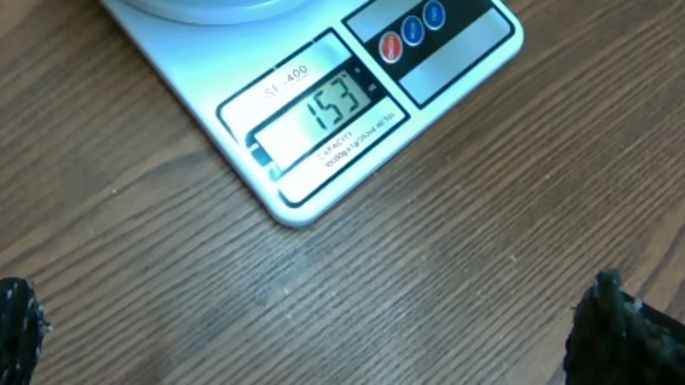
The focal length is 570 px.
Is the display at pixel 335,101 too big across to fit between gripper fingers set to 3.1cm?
Nope.
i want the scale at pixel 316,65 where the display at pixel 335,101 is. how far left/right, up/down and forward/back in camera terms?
Right 0.8cm, down 1.6cm and back 0.5cm.
